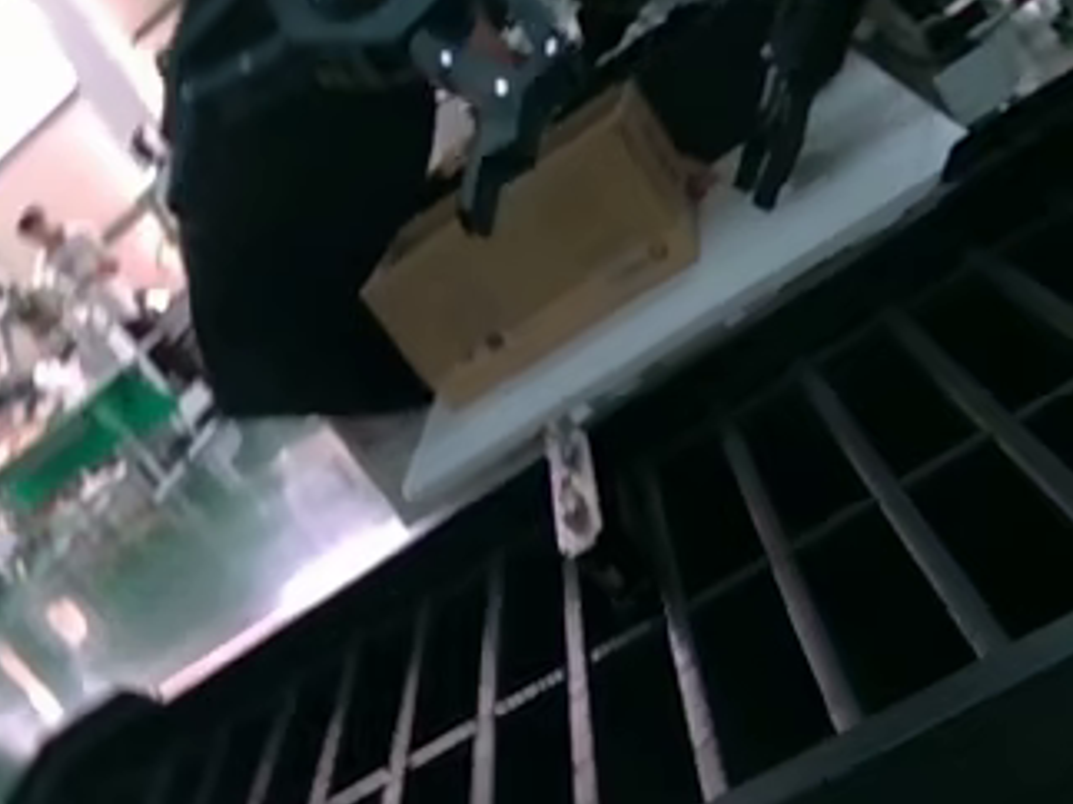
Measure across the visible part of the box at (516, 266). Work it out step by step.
Actual size: about 34.0 cm
Edge pixels: (399, 346), (680, 156)
Size in the image = sqrt((680 - 399)^2 + (346 - 156)^2) = 339 px
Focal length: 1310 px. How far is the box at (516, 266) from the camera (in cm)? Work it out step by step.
Distance from the camera = focal length * actual size / size in the image = 1310 * 34.0 / 339 = 131.4 cm
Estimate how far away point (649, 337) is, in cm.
116.3
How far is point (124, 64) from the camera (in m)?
7.05
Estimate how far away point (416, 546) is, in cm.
60.8
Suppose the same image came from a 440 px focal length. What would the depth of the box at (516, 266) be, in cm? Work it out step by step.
Distance from the camera = focal length * actual size / size in the image = 440 * 34.0 / 339 = 44.1 cm
